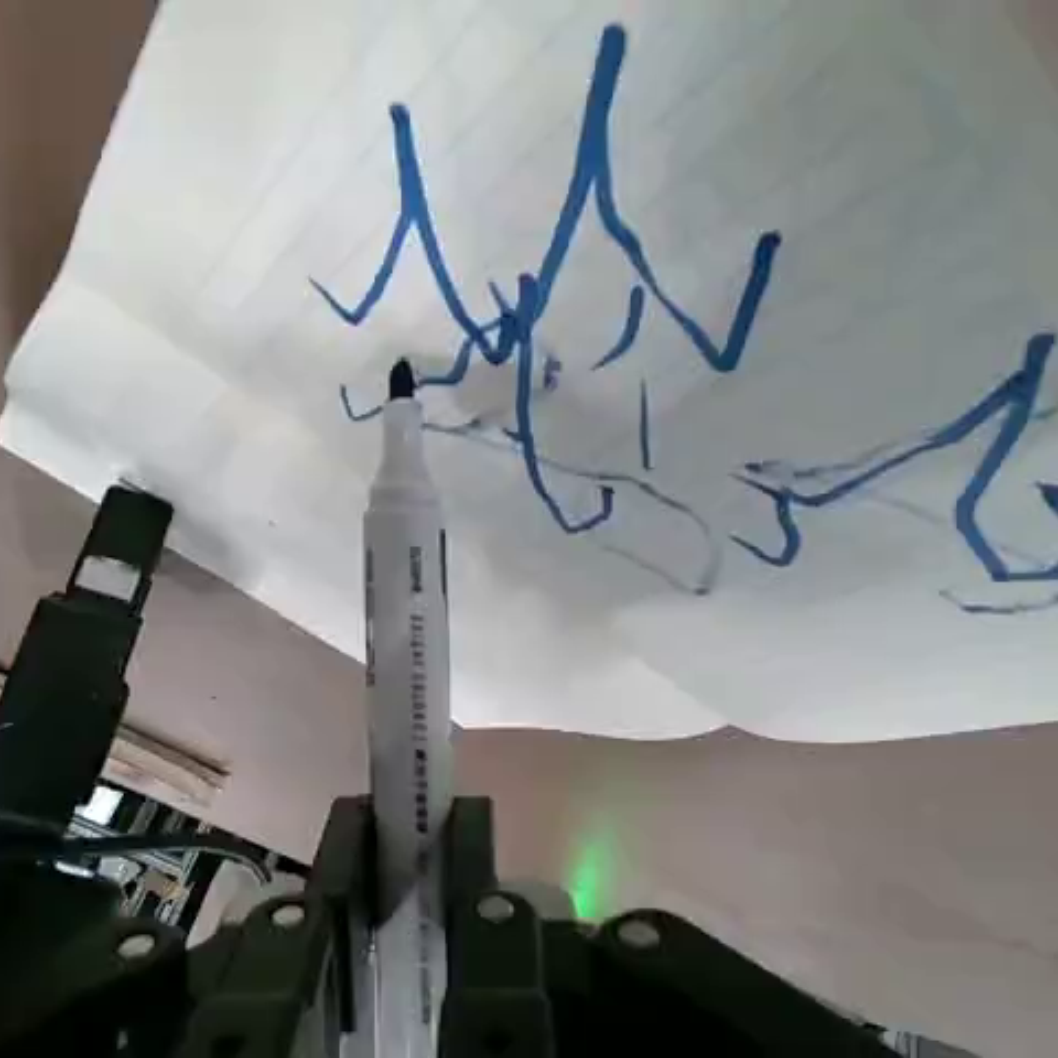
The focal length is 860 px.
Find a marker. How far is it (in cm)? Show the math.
Position in the image: (406, 583)
Opposite edges: (369, 709), (449, 707)
Apparent size = sqrt((449 - 369)**2 + (709 - 707)**2) = 80 px
True size ~ 1.3 cm
Distance = focal length * true size / apparent size = 860 * 1.3 / 80 = 14.0 cm
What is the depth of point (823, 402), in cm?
13.2
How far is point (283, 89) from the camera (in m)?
0.119
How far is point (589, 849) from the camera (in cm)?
51.1
